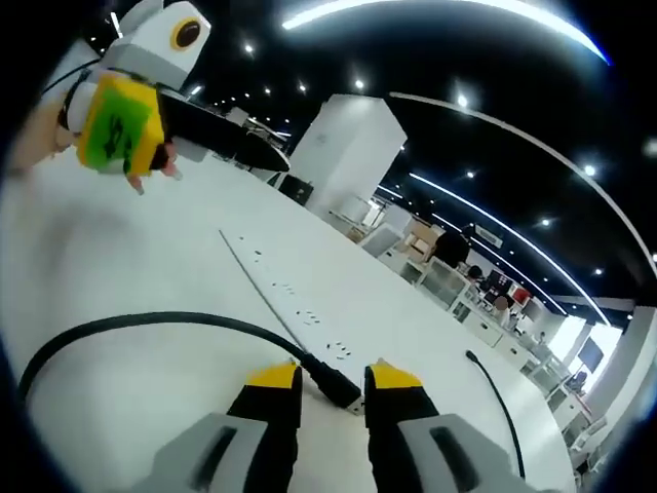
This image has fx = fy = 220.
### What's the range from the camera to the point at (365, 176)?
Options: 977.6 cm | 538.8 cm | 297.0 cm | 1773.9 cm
297.0 cm

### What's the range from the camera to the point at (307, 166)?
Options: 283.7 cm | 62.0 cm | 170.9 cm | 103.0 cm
283.7 cm

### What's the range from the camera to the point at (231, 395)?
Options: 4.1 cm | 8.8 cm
8.8 cm

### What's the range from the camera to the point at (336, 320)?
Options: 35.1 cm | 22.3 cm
22.3 cm

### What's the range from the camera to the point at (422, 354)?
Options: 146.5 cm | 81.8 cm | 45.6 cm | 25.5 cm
25.5 cm

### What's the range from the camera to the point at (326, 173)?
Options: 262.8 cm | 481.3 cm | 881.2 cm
262.8 cm

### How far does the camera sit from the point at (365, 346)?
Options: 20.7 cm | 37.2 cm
20.7 cm

